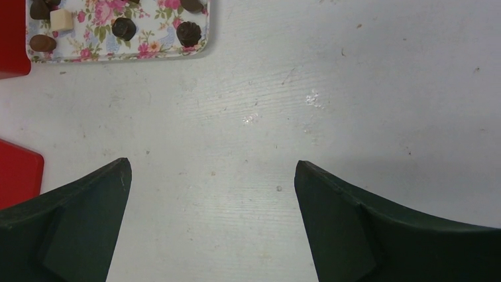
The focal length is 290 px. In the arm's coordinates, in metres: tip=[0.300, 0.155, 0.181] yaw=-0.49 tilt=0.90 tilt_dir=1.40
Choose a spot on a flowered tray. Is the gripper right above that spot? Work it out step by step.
Flowered tray: pixel (88, 43)
Where the gripper would land: (273, 140)
Offset right in the picture ≈ -0.258 m
Offset up in the picture ≈ 0.127 m
Picture right, in the arm's axes = (cos(yaw), sin(yaw)) = (cos(-0.49), sin(-0.49)) = (0.882, -0.471)
Picture up, in the arm's axes = (-sin(yaw), cos(yaw)) = (0.471, 0.882)
Move = offset right * picture right + offset up * picture up = -0.258 * (0.882, -0.471) + 0.127 * (0.471, 0.882) = (-0.168, 0.234) m
Target = tip + move = (0.300, 0.155) + (-0.168, 0.234) = (0.132, 0.389) m
Length of the move = sqrt((-0.168)^2 + 0.234^2) = 0.288 m
Lined up (within 0.02 m)? 0.288 >= 0.02, so no
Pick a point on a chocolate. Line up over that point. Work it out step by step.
Chocolate: pixel (123, 28)
Where the gripper would land: (273, 140)
Offset right in the picture ≈ -0.187 m
Offset up in the picture ≈ 0.136 m
Picture right, in the arm's axes = (cos(yaw), sin(yaw)) = (cos(-0.49), sin(-0.49)) = (0.882, -0.471)
Picture up, in the arm's axes = (-sin(yaw), cos(yaw)) = (0.471, 0.882)
Move = offset right * picture right + offset up * picture up = -0.187 * (0.882, -0.471) + 0.136 * (0.471, 0.882) = (-0.101, 0.208) m
Target = tip + move = (0.300, 0.155) + (-0.101, 0.208) = (0.199, 0.363) m
Length of the move = sqrt((-0.101)^2 + 0.208^2) = 0.231 m
Lined up to begin with (within 0.02 m)? 0.231 >= 0.02, so no
